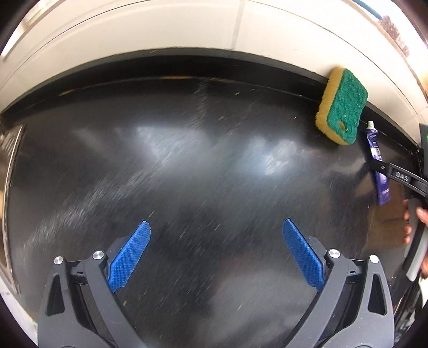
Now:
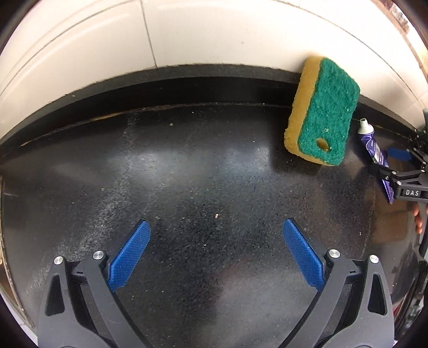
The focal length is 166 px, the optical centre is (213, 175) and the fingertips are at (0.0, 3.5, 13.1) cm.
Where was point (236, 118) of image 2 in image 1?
[282, 100]
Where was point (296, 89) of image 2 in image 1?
[325, 87]
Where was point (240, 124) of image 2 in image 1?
[285, 104]
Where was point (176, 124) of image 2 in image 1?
[241, 95]
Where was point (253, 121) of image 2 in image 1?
[294, 104]
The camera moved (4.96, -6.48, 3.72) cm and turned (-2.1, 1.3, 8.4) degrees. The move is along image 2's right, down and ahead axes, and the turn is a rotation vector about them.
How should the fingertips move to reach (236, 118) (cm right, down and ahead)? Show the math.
In image 1: (282, 100)
Lens distortion: too large to triangulate
Depth by eye ≈ 14.9 cm
Right of the camera ≈ 2.1 cm
Down from the camera ≈ -5.4 cm
From the fingertips = (right, down, depth) − fingertips = (2.1, -5.4, 14.9) − (0.0, 3.5, 13.1) = (2.1, -8.9, 1.8) cm
Is that point where the fingertips would close? no
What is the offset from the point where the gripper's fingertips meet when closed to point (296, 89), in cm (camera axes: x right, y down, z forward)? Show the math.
In image 1: (325, 87)
Lens distortion: too large to triangulate
Depth by eye ≈ 13.9 cm
Right of the camera ≈ 8.6 cm
Down from the camera ≈ -8.9 cm
From the fingertips = (right, down, depth) − fingertips = (8.6, -8.9, 13.9) − (0.0, 3.5, 13.1) = (8.6, -12.4, 0.8) cm
Is that point where the fingertips would close? no
